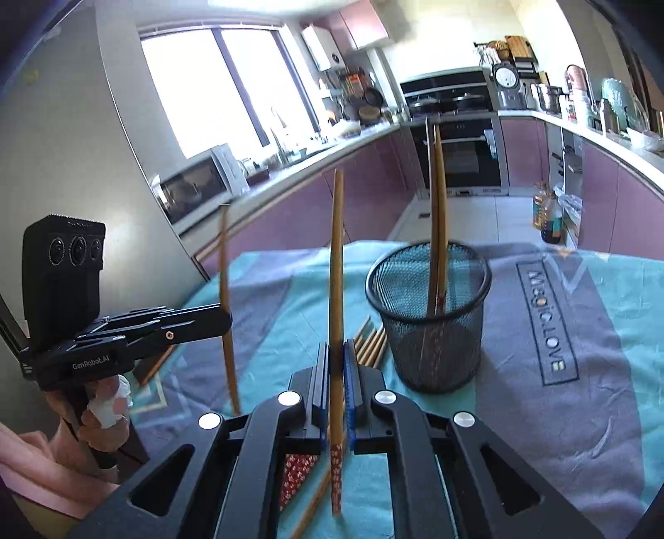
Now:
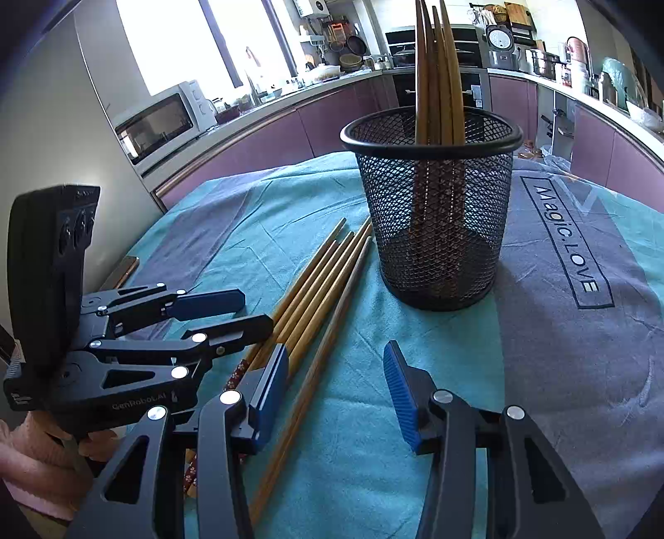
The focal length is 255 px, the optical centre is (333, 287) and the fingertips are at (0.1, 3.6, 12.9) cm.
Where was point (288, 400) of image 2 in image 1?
[321, 465]
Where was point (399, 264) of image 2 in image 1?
[403, 366]
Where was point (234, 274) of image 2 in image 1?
[282, 357]
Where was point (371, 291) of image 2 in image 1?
[387, 379]
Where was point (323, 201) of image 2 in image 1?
[352, 296]
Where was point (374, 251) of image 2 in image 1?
[390, 350]
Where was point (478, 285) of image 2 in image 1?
[462, 374]
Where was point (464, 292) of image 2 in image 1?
[450, 380]
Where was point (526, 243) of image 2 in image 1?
[509, 333]
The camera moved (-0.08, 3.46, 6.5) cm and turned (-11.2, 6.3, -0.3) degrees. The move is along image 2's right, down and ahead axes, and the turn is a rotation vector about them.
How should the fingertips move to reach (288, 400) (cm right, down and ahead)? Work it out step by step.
Same point in image 1: (321, 465)
Lens distortion: too large to triangulate
Estimated depth ≈ 11.8 cm
Right of the camera ≈ -2.3 cm
Down from the camera ≈ 5.7 cm
Offset = (right, down, depth) - fingertips = (-2.3, 5.7, 11.8) - (0.1, 3.6, 12.9) = (-2.4, 2.1, -1.1) cm
Between the fingers? maybe
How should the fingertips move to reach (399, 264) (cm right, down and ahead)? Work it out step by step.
Same point in image 1: (403, 366)
Lens distortion: too large to triangulate
Estimated depth ≈ 12.5 cm
Right of the camera = (x - centre x) · depth / focal length = (399 - 333) · 12.5 / 255 = 3.2 cm
Down from the camera = (y - centre y) · depth / focal length = (264 - 287) · 12.5 / 255 = -1.1 cm
Offset = (right, down, depth) - fingertips = (3.2, -1.1, 12.5) - (0.1, 3.6, 12.9) = (3.1, -4.7, -0.4) cm
Between the fingers? no
